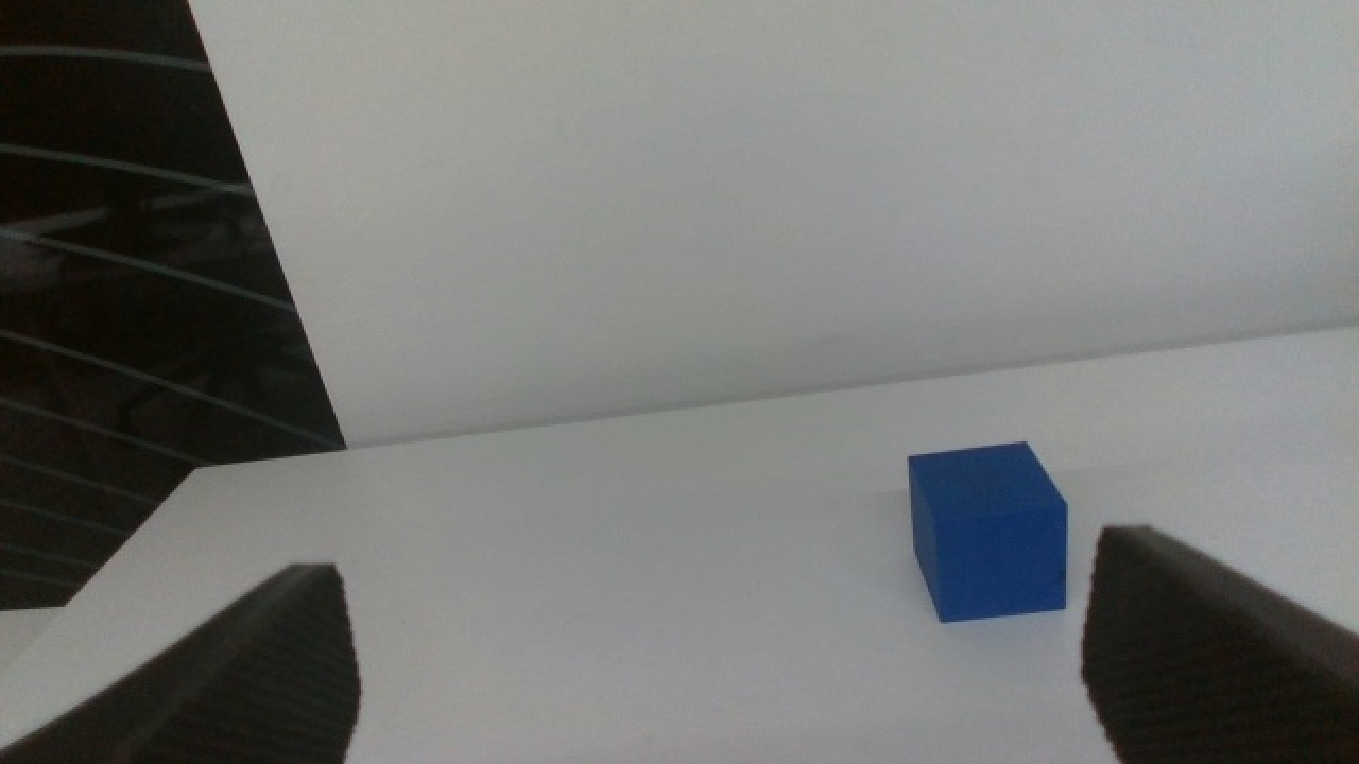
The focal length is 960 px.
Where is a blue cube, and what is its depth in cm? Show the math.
Position in the image: (988, 508)
Edges: (981, 449), (999, 613)
Size in the image = √((999 - 981)² + (613 - 449)²) = 165 px
Actual size ≈ 6.6 cm
Depth = focal length · actual size / size in the image = 960 · 6.6 / 165 = 38.4 cm
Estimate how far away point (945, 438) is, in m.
0.519
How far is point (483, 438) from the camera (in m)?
0.603
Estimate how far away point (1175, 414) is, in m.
0.507
